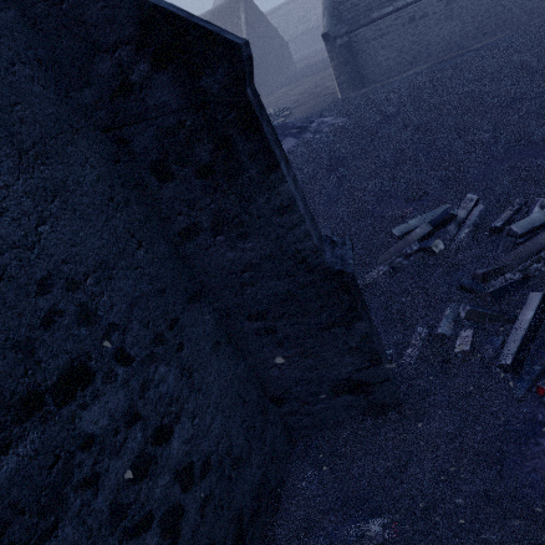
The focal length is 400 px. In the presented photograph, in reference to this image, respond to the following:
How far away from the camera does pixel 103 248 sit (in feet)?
8.68

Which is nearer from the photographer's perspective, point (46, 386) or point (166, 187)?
point (46, 386)

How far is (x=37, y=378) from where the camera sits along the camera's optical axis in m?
2.11

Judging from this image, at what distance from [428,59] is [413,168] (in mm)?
14998

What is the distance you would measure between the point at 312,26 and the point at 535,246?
8463cm

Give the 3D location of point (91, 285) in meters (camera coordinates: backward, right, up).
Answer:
(-2.51, -1.14, -0.09)

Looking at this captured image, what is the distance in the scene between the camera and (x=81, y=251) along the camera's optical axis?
249 cm

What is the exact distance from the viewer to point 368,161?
11188 mm

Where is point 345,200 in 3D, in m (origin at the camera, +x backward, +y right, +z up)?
(-9.76, 1.77, 1.71)

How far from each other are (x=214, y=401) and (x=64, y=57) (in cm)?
269

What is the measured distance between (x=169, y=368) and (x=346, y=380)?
189 cm

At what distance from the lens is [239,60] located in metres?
2.59

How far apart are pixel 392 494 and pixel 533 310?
104 inches

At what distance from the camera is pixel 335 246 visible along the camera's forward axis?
12.1 ft

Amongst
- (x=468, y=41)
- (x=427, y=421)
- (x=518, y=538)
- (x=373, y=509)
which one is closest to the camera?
(x=518, y=538)

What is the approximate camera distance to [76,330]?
93.0 inches

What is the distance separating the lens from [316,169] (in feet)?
42.3

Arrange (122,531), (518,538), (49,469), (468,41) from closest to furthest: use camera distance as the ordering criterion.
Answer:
1. (49,469)
2. (122,531)
3. (518,538)
4. (468,41)

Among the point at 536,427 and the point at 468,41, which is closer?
the point at 536,427

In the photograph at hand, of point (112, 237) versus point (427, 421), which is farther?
point (427, 421)

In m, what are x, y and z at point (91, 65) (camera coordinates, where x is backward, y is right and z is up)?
(-2.59, -1.15, 1.30)

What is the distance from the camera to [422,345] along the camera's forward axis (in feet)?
16.2

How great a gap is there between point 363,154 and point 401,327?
8.09m
